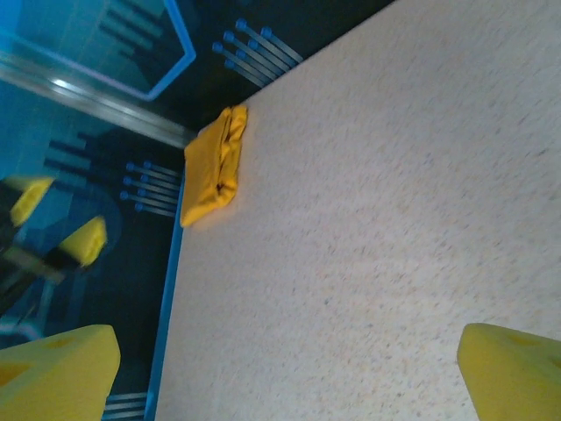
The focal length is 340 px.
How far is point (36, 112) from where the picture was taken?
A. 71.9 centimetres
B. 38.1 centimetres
A
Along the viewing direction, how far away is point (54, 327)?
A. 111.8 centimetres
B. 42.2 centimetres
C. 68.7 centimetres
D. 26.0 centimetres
C
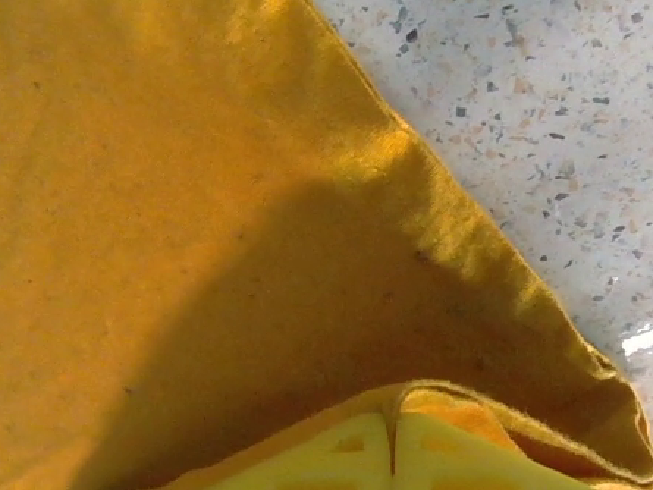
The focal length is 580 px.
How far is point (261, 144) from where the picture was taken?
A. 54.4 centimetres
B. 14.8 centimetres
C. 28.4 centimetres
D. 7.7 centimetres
B
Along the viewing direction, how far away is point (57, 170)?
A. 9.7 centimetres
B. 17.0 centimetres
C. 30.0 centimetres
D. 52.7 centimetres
B
